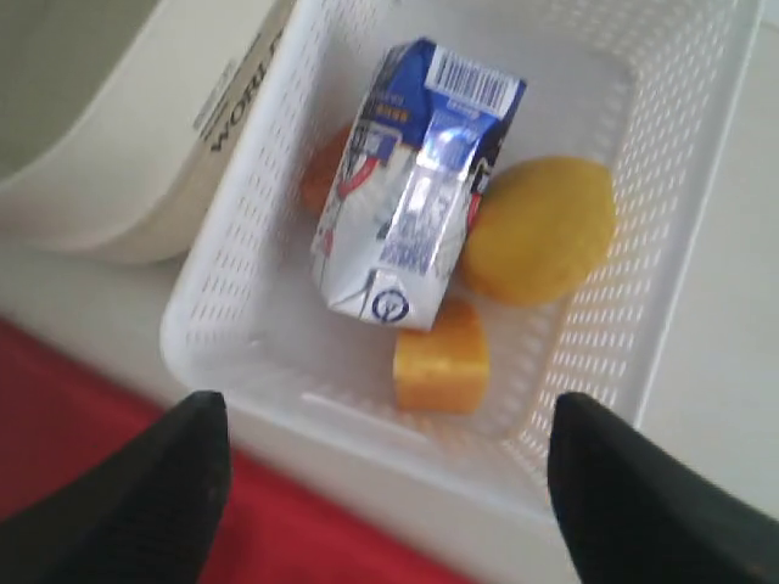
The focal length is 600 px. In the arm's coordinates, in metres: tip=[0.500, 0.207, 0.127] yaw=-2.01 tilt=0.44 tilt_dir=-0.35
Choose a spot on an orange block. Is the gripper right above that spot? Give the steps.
Orange block: at (440, 358)
Where the gripper would land: (397, 383)
Gap right in the picture ≈ 0.015 m
Gap up in the picture ≈ 0.009 m
Picture right, in the arm's axes = (cos(yaw), sin(yaw)) = (cos(-2.01), sin(-2.01)) = (-0.425, -0.905)
Picture up, in the arm's axes = (-sin(yaw), cos(yaw)) = (0.905, -0.425)
Move = gap right × picture right + gap up × picture up = 0.015 × (-0.425, -0.905) + 0.009 × (0.905, -0.425) = (0.002, -0.017) m
Goal = tip + move = (0.500, 0.207) + (0.002, -0.017) = (0.502, 0.190) m
Distance to move = √(0.002² + (-0.017)²) = 0.017 m
Lined up (within 0.02 m)? 0.017 < 0.02, so yes
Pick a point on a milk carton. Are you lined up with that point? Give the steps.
Milk carton: at (415, 183)
Where the gripper would land: (397, 383)
Gap right in the picture ≈ 0.006 m
Gap up in the picture ≈ 0.070 m
Picture right, in the arm's axes = (cos(yaw), sin(yaw)) = (cos(-2.01), sin(-2.01)) = (-0.425, -0.905)
Picture up, in the arm's axes = (-sin(yaw), cos(yaw)) = (0.905, -0.425)
Move = gap right × picture right + gap up × picture up = 0.006 × (-0.425, -0.905) + 0.070 × (0.905, -0.425) = (0.061, -0.035) m
Goal = tip + move = (0.500, 0.207) + (0.061, -0.035) = (0.561, 0.172) m
Distance to move = √(0.061² + (-0.035)²) = 0.070 m
Lined up (within 0.02 m)? 0.070 ≥ 0.02, so no
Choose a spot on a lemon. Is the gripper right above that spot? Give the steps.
Lemon: at (538, 230)
Where the gripper would land: (397, 383)
Gap right in the picture ≈ 0.052 m
Gap up in the picture ≈ 0.057 m
Picture right, in the arm's axes = (cos(yaw), sin(yaw)) = (cos(-2.01), sin(-2.01)) = (-0.425, -0.905)
Picture up, in the arm's axes = (-sin(yaw), cos(yaw)) = (0.905, -0.425)
Move = gap right × picture right + gap up × picture up = 0.052 × (-0.425, -0.905) + 0.057 × (0.905, -0.425) = (0.029, -0.071) m
Goal = tip + move = (0.500, 0.207) + (0.029, -0.071) = (0.529, 0.136) m
Distance to move = √(0.029² + (-0.071)²) = 0.077 m
Lined up (within 0.02 m)? 0.077 ≥ 0.02, so no
